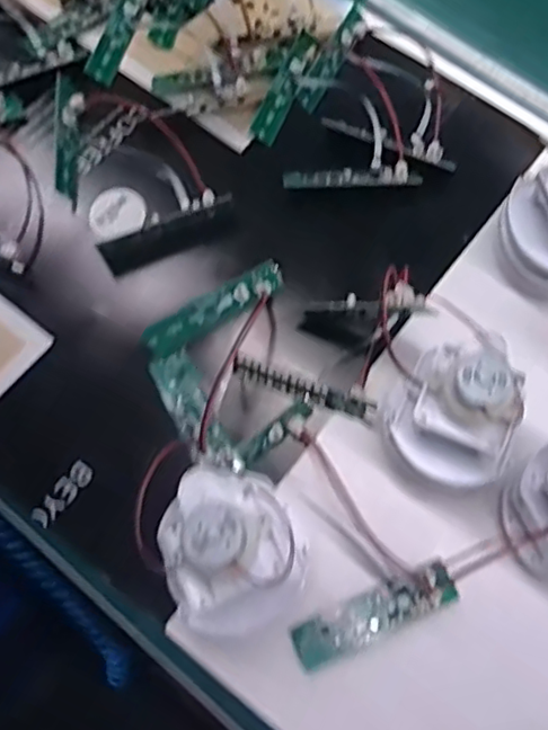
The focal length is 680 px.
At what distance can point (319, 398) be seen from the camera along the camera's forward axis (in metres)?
0.37

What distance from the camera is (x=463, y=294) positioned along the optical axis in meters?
0.39

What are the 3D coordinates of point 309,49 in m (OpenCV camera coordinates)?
(0.025, -0.208, 0.445)

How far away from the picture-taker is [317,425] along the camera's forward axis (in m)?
0.37

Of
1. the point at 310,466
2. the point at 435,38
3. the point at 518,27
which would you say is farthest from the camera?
the point at 518,27

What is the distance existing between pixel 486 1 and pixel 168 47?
72.6 centimetres

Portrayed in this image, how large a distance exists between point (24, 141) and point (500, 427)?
348mm

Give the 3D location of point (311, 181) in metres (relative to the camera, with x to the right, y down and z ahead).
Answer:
(0.024, -0.110, 0.407)

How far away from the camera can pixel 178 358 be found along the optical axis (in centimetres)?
38.5

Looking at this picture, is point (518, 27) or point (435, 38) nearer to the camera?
point (435, 38)

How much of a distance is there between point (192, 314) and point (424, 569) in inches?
7.39

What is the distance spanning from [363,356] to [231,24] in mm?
268

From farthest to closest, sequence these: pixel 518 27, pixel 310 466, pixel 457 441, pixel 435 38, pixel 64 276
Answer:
pixel 518 27, pixel 435 38, pixel 64 276, pixel 310 466, pixel 457 441

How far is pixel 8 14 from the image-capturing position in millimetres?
456

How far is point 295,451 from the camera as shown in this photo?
367mm

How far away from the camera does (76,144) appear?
0.44 meters

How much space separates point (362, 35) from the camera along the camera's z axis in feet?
1.48

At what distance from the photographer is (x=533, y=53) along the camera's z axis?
3.235 ft

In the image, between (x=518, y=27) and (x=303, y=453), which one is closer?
(x=303, y=453)

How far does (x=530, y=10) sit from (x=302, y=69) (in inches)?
27.97

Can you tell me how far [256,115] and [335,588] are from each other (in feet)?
0.95

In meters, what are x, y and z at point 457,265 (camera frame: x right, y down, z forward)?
(0.109, -0.059, 0.392)
